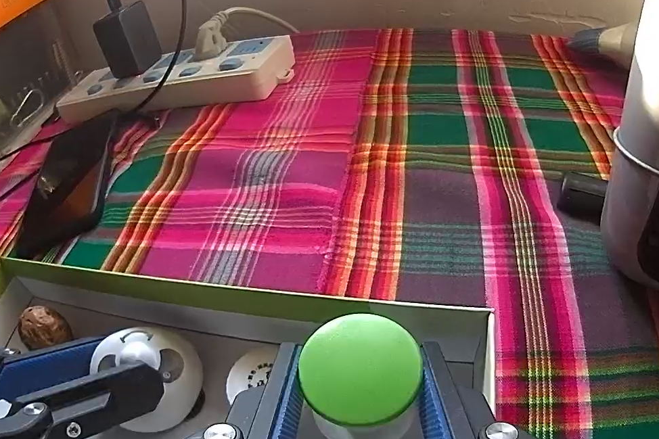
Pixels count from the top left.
[request] The green round lid @ <359, 365>: how wide?
A) 15 mm B) 47 mm C) 22 mm D) 32 mm
[reply] D) 32 mm
